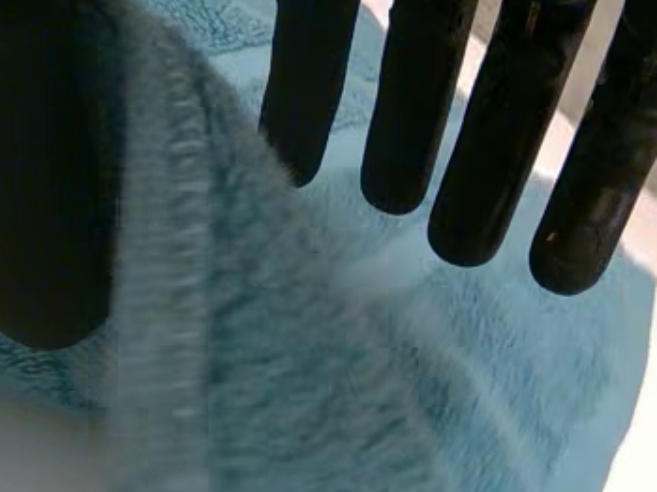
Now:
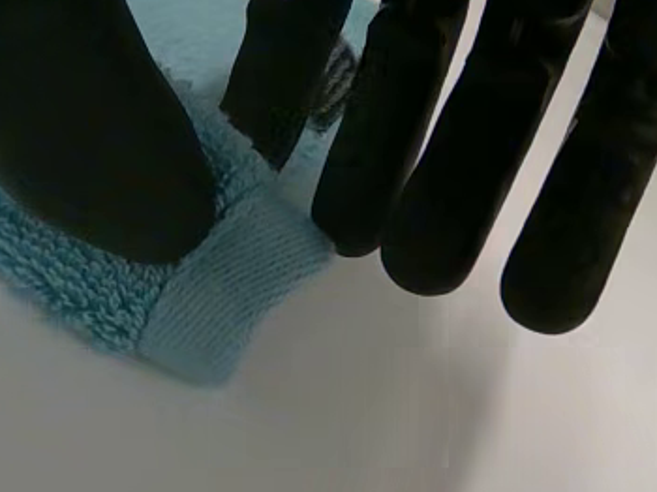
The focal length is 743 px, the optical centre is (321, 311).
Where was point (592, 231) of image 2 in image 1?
moved
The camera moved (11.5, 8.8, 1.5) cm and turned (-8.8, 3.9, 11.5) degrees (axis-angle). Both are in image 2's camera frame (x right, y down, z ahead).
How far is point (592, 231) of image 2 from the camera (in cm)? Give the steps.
Match in image 1: it moved, so can't triangulate
Depth by eye ≈ 11.3 cm
